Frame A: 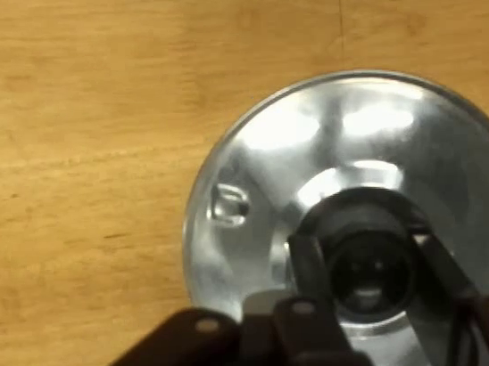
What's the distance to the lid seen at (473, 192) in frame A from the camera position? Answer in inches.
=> 6.7 inches
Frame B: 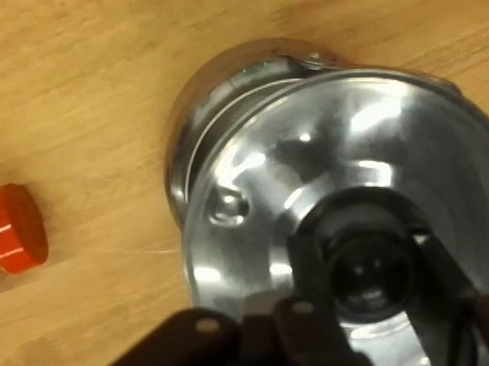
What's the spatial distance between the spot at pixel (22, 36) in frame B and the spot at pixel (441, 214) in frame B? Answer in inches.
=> 9.0 inches
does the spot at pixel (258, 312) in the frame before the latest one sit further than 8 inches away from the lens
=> nope
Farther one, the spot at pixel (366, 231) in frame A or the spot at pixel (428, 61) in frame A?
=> the spot at pixel (428, 61) in frame A
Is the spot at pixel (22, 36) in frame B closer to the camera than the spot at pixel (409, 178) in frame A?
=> nope
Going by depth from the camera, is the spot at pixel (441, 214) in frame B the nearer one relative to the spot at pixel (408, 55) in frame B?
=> yep
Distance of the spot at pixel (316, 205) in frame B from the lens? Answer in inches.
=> 6.7 inches
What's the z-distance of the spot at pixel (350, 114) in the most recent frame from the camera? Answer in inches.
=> 6.6 inches
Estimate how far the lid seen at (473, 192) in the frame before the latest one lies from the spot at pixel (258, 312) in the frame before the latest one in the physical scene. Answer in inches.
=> 2.8 inches
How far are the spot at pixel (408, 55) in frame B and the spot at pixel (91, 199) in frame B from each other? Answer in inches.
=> 7.2 inches
